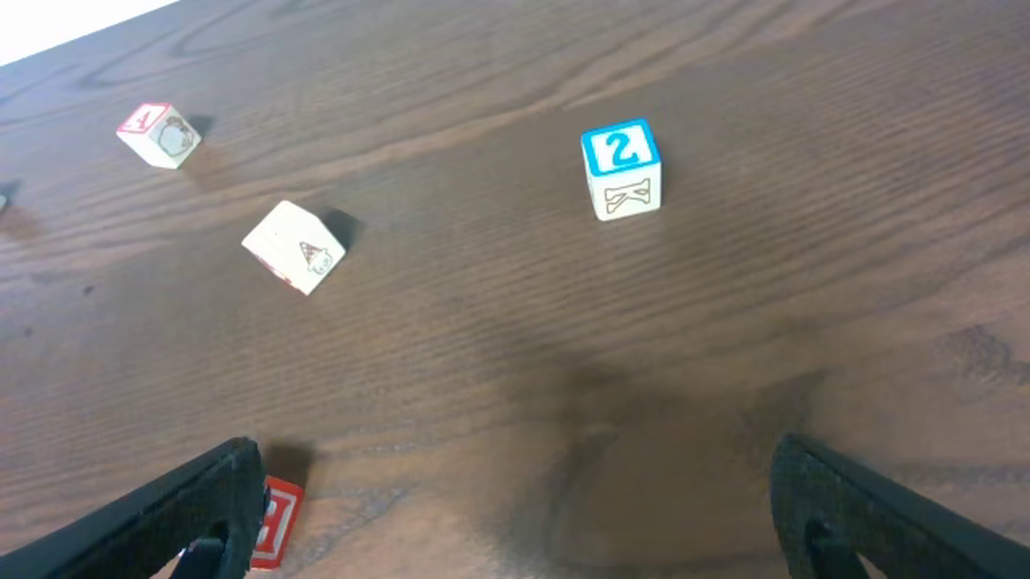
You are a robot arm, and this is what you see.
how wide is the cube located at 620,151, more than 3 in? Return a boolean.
False
